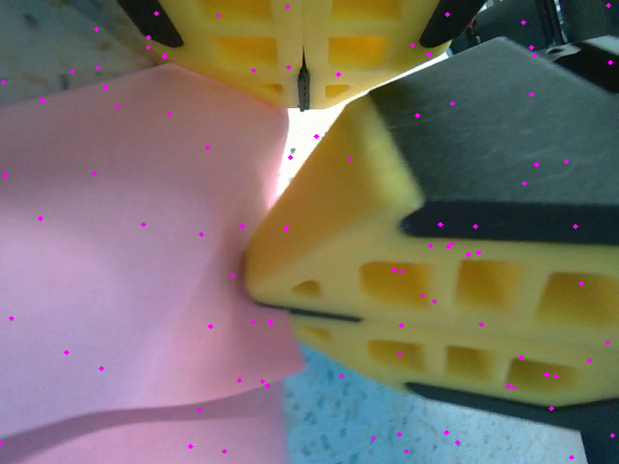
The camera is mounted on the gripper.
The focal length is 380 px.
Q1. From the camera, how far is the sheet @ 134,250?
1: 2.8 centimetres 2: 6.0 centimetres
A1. 2

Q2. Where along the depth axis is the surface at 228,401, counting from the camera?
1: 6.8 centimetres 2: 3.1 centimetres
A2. 1

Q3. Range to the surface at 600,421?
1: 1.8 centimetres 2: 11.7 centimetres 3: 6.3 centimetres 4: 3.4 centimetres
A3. 3

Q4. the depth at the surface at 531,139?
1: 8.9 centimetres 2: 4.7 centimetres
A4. 2

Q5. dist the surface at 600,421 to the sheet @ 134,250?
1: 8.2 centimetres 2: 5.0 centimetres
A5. 1

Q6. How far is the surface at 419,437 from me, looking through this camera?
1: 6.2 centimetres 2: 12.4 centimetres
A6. 2

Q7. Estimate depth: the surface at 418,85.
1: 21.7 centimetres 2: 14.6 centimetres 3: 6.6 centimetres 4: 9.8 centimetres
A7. 3

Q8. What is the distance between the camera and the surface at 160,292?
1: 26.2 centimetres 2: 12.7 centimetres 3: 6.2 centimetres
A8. 3

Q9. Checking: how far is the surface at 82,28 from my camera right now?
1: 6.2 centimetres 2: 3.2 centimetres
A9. 1

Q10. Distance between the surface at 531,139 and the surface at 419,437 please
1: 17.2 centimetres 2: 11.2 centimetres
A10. 2

